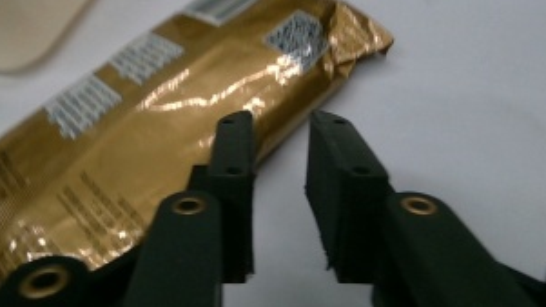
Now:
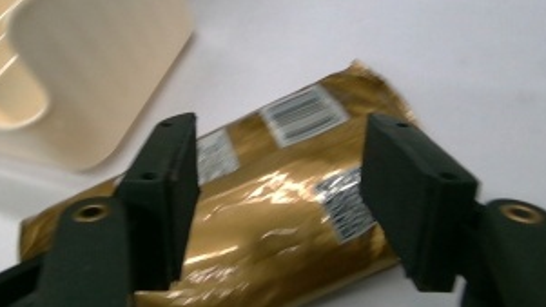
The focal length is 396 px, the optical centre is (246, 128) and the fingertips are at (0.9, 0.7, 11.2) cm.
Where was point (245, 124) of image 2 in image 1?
[173, 23]
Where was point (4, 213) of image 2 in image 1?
out of view
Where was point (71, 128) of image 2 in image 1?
out of view
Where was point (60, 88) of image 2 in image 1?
out of view
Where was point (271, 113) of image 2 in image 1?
[193, 9]
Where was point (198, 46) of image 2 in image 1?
out of view
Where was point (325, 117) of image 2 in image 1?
out of view
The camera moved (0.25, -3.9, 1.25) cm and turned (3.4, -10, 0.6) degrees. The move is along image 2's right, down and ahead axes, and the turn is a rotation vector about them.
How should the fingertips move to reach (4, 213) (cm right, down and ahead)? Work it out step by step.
In image 1: out of view, so can't triangulate
Depth: about 22.1 cm
Right of the camera = (x - centre x) * depth / focal length = (4 - 246) * 22.1 / 396 = -13.5 cm
Down from the camera = (y - centre y) * depth / focal length = (213 - 128) * 22.1 / 396 = 4.7 cm
From the fingertips = (right, down, depth) - fingertips = (-13.5, 4.7, 22.1) - (0.9, 0.7, 11.2) = (-14.4, 4.0, 10.9) cm
Would the fingertips close on that exact spot? no
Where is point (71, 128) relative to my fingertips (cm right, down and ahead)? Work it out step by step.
In image 1: out of view, so can't triangulate
Depth: about 18.3 cm
Right of the camera = (x - centre x) * depth / focal length = (71 - 246) * 18.3 / 396 = -8.1 cm
Down from the camera = (y - centre y) * depth / focal length = (128 - 128) * 18.3 / 396 = 0.0 cm
From the fingertips = (right, down, depth) - fingertips = (-8.1, 0.0, 18.3) - (0.9, 0.7, 11.2) = (-9.0, -0.7, 7.1) cm
Would the fingertips close on that exact spot? no
